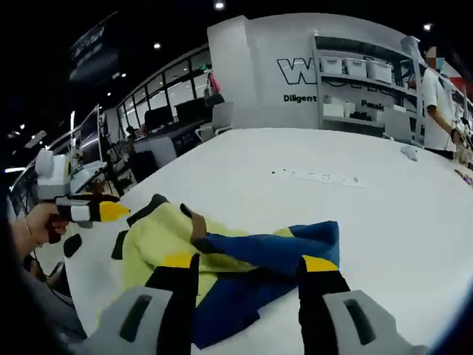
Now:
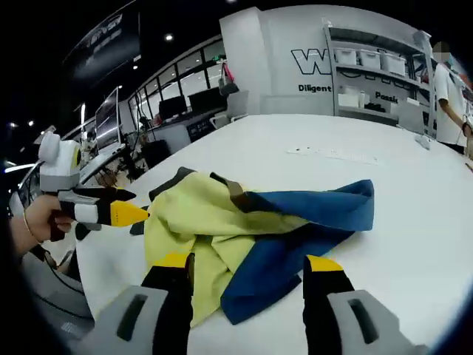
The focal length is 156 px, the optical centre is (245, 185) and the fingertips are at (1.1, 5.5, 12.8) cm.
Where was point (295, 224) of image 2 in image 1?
[253, 266]
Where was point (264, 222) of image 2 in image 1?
[225, 262]
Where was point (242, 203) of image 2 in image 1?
[201, 246]
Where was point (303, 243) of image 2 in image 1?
[260, 284]
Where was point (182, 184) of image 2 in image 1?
[155, 214]
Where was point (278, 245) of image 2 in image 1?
[238, 283]
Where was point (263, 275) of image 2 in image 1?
[225, 309]
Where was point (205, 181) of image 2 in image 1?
[175, 214]
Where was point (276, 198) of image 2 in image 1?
[233, 243]
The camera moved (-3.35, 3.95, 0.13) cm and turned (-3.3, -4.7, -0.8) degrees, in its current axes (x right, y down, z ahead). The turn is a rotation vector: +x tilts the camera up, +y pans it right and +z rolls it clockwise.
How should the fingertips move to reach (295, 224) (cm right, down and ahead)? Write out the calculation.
Match in image 1: (253, 266)
Lens distortion: too large to triangulate
Depth: about 17.9 cm
Right of the camera: about 6.1 cm
Down from the camera: about 4.8 cm
Offset = (right, down, depth) - fingertips = (6.1, 4.8, 17.9) - (1.1, 5.5, 12.8) = (5.0, -0.7, 5.1) cm
Between the fingers? no
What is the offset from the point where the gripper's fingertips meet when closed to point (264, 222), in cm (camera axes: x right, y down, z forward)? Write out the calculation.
Match in image 1: (225, 262)
Lens distortion: too large to triangulate
Depth: about 18.8 cm
Right of the camera: about 2.3 cm
Down from the camera: about 4.7 cm
Offset = (right, down, depth) - fingertips = (2.3, 4.7, 18.8) - (1.1, 5.5, 12.8) = (1.2, -0.8, 6.0) cm
Between the fingers? no
